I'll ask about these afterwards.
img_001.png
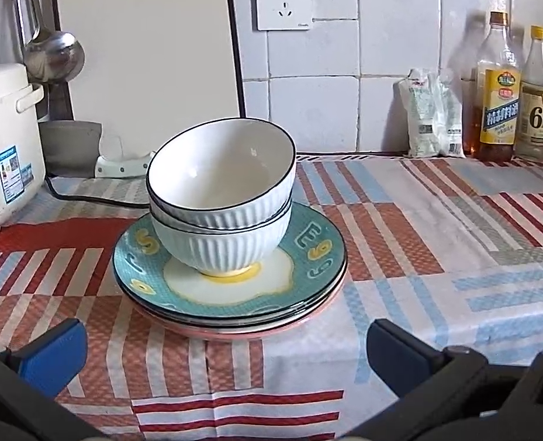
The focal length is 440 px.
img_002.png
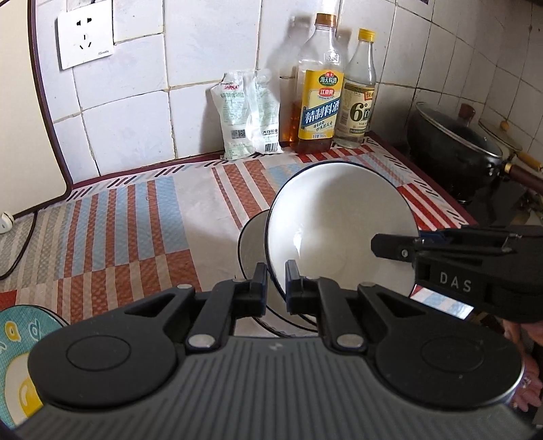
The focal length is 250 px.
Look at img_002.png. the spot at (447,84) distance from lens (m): 0.592
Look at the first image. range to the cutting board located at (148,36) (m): 0.595
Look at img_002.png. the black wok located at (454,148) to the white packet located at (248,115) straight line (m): 0.414
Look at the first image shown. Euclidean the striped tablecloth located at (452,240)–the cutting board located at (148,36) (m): 0.506
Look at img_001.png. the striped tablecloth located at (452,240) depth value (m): 0.467
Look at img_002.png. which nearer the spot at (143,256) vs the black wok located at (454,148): spot at (143,256)
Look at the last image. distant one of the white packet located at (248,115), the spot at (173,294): white packet located at (248,115)
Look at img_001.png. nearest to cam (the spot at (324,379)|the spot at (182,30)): spot at (324,379)
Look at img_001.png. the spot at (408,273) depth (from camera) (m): 0.415
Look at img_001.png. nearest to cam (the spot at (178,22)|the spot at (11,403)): spot at (11,403)
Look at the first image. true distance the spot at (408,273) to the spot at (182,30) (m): 0.464
